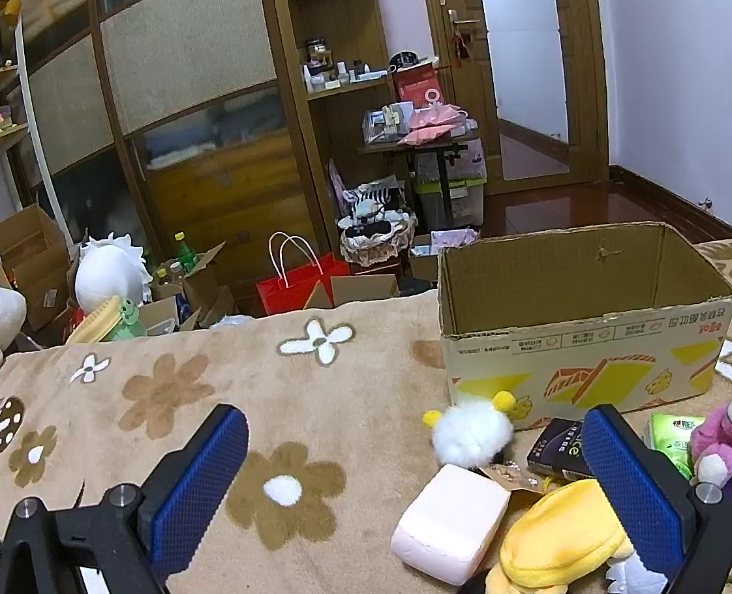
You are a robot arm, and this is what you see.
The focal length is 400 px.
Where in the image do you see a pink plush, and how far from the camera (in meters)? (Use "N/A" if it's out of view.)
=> (731,441), 0.15 m
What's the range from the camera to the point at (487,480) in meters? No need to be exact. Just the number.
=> 0.23
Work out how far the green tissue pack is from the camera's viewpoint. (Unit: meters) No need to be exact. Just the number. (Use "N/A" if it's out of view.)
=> 0.21
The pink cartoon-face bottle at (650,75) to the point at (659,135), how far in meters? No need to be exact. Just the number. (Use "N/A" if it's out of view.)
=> N/A
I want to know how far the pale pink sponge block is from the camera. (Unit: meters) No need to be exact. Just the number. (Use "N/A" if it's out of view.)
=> 0.20
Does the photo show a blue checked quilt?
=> no
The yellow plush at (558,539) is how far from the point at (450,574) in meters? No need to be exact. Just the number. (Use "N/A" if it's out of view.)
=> 0.06
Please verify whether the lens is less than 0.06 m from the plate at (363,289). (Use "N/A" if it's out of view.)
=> N/A
